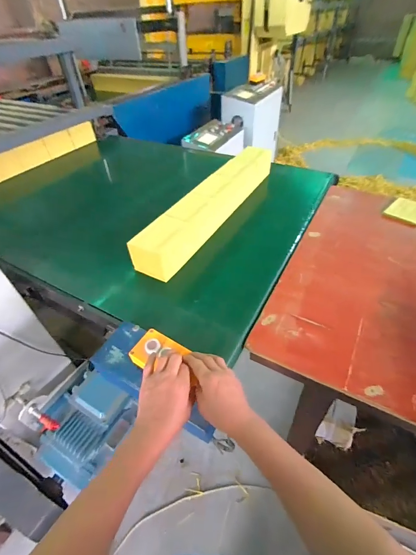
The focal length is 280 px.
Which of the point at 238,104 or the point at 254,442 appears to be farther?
the point at 238,104

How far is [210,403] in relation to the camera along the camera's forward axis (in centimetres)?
43.7

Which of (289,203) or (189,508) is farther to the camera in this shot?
(289,203)

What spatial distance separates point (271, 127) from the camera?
2417 millimetres

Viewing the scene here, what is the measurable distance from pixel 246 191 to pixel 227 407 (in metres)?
0.857

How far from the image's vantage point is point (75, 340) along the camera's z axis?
145.2 centimetres

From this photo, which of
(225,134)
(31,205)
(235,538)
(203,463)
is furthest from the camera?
(225,134)

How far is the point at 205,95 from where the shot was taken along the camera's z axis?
2.386m

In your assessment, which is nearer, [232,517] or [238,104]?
[232,517]

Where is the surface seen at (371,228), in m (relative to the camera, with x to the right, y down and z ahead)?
(0.563, -0.170, 0.965)

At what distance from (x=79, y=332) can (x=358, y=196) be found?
55.75 inches

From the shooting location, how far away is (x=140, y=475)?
0.379 metres

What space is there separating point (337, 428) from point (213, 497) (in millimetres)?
588

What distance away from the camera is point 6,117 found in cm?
182.6

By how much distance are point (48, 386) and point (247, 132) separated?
2108mm

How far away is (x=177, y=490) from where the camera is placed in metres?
1.143

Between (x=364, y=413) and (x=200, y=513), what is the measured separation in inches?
29.13

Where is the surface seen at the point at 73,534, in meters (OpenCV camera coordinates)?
(-0.155, 0.296, 0.323)

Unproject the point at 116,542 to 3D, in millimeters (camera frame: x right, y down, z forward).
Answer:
(-333, 966, 1022)

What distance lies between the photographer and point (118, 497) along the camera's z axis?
0.357 m

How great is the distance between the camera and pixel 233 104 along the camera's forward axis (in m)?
2.128

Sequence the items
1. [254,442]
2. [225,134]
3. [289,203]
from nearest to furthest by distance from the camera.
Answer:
[254,442] → [289,203] → [225,134]

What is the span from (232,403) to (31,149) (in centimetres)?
160.1
